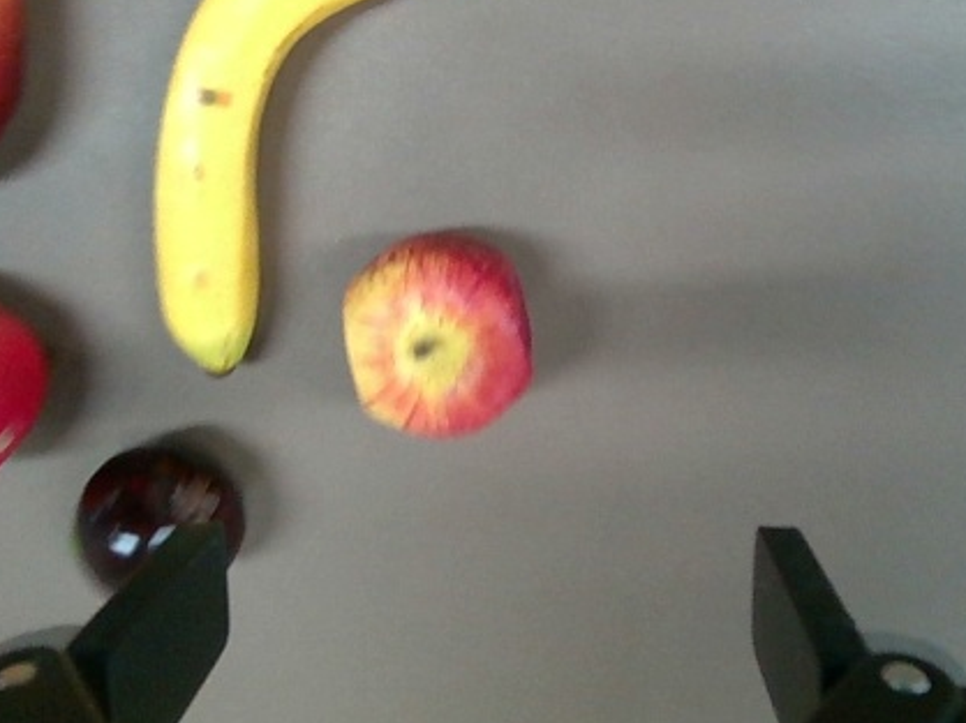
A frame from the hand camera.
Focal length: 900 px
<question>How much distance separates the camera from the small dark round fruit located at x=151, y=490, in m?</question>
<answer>Approximately 0.324 meters</answer>
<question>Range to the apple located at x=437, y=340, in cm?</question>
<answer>Approximately 29.9 centimeters</answer>
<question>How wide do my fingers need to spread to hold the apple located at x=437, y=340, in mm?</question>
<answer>Approximately 62 millimeters</answer>
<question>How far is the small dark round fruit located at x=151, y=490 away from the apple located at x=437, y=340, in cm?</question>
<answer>Approximately 12.5 centimeters</answer>
